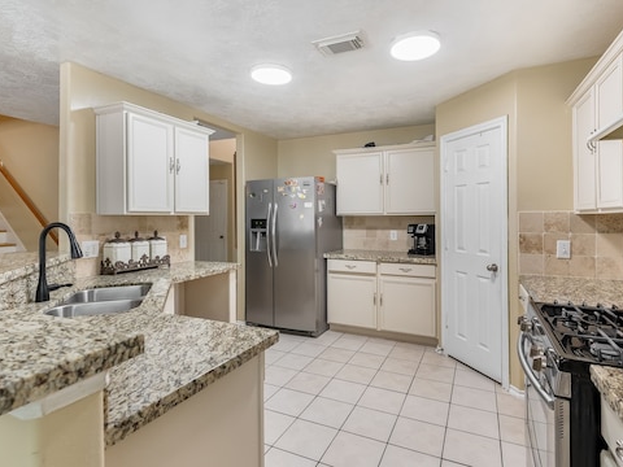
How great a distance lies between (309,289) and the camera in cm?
376

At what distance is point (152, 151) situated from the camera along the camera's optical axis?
8.66ft

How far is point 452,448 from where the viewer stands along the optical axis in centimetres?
190

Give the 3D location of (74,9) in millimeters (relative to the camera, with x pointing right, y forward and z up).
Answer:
(-1241, 1854, 1178)

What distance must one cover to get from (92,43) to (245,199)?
2123 millimetres

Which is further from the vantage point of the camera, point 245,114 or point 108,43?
point 245,114

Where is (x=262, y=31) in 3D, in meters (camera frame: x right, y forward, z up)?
(-0.28, 2.01, 1.18)

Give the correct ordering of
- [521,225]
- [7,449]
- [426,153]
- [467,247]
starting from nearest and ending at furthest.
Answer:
1. [7,449]
2. [521,225]
3. [467,247]
4. [426,153]

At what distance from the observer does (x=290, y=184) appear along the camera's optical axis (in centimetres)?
381

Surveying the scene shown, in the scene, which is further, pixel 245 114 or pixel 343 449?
pixel 245 114

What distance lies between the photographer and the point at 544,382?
1197 mm

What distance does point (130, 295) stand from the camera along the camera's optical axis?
2285mm

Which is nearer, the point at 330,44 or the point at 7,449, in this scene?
the point at 7,449

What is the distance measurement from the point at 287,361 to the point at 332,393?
0.71 metres

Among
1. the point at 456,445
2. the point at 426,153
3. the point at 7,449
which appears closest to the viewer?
the point at 7,449

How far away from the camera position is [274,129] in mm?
4177

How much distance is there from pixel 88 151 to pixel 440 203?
2890 mm

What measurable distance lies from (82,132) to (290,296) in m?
2.41

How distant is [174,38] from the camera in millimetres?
2107

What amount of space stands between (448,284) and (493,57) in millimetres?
1844

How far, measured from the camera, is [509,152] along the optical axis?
8.02ft

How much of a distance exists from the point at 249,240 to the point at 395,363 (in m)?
2.10

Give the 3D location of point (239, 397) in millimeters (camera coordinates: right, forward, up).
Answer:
(-215, 1044, -495)
